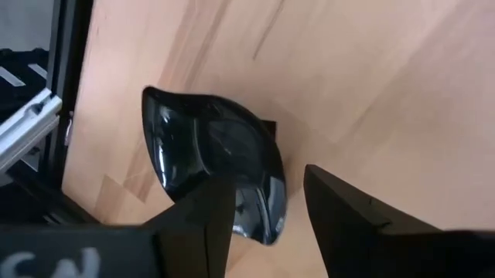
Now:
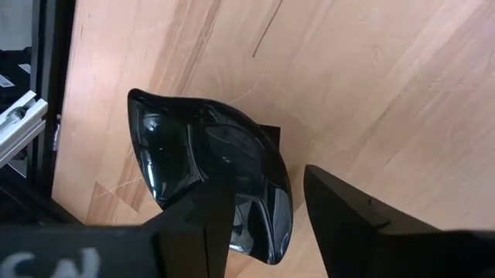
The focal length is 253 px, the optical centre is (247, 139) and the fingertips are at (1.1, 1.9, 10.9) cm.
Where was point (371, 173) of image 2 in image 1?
[357, 162]
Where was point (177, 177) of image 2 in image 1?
[187, 164]
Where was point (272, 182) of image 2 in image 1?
[268, 172]
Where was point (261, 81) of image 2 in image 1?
[261, 80]
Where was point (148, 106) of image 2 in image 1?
[160, 102]
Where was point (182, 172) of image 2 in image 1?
[191, 160]
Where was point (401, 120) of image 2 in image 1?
[384, 114]
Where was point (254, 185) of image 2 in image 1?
[252, 174]
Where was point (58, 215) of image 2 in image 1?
[67, 206]
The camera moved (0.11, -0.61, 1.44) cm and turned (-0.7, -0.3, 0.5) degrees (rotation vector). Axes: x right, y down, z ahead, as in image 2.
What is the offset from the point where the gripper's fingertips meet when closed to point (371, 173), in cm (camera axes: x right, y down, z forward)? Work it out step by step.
Match in image 1: (357, 162)
Lens distortion: small
Corrected for the turn = (357, 162) rotated by (0.7, 0.3, -0.5) degrees = (359, 158)
Disparity in y = 158 - 173 = -15 px
Pixels from centre = 158 - 139 = 19 px
Depth = (focal length * move down - pixels from centre * move ahead) / disparity = (253 * (-0.61) - 19 * 1.44) / (-15) = (-154.33 - 27.36) / (-15) = -181.69 / (-15) = 12.1 cm
Right of the camera = (x - centre x) * depth / focal length = (371 - 247) * 12.1 / 253 = 5.9 cm
Down from the camera = (y - centre y) * depth / focal length = (173 - 139) * 12.1 / 253 = 1.6 cm
From the fingertips = (right, down, depth) - fingertips = (5.9, 1.6, 12.1) - (1.1, 1.9, 10.9) = (4.8, -0.3, 1.2) cm
Would closing now pinch that exact spot? maybe
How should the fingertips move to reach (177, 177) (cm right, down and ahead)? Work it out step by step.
Match in image 1: (187, 164)
Lens distortion: small
Corrected for the turn = (187, 164) rotated by (0.7, 0.3, -0.5) degrees = (189, 161)
Disparity in y = 161 - 177 = -16 px
Pixels from centre = 161 - 139 = 22 px
Depth = (focal length * move down - pixels from centre * move ahead) / disparity = (253 * (-0.61) - 22 * 1.44) / (-16) = (-154.33 - 31.68) / (-16) = -186.01 / (-16) = 11.6 cm
Right of the camera = (x - centre x) * depth / focal length = (177 - 247) * 11.6 / 253 = -3.2 cm
Down from the camera = (y - centre y) * depth / focal length = (177 - 139) * 11.6 / 253 = 1.7 cm
From the fingertips = (right, down, depth) - fingertips = (-3.2, 1.7, 11.6) - (1.1, 1.9, 10.9) = (-4.3, -0.2, 0.7) cm
Would closing now pinch that exact spot? maybe
